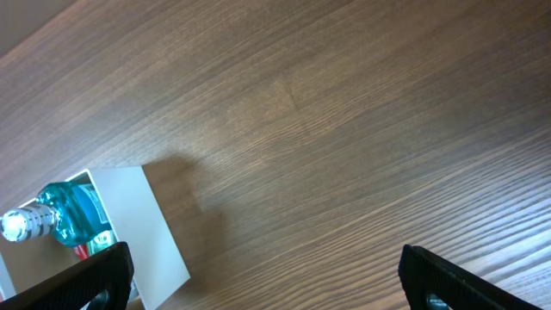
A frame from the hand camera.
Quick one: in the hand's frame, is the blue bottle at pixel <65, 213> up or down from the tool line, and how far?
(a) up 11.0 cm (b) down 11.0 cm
b
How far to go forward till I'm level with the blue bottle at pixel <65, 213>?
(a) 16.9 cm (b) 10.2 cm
a
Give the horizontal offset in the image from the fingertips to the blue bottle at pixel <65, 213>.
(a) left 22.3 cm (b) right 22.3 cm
a
